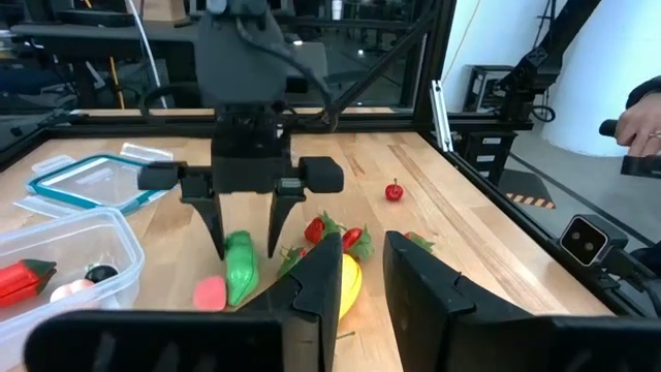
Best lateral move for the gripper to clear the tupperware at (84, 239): right.
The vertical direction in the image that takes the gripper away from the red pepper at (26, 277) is up.
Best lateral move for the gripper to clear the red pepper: right.
